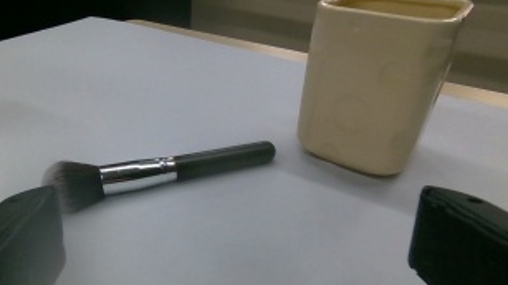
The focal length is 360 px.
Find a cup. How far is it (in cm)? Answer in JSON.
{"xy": [384, 30], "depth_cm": 20.3}
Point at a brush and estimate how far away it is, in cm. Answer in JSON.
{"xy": [85, 183], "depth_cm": 22.6}
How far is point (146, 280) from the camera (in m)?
0.189
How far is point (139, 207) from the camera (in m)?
0.235
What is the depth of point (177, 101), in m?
0.362
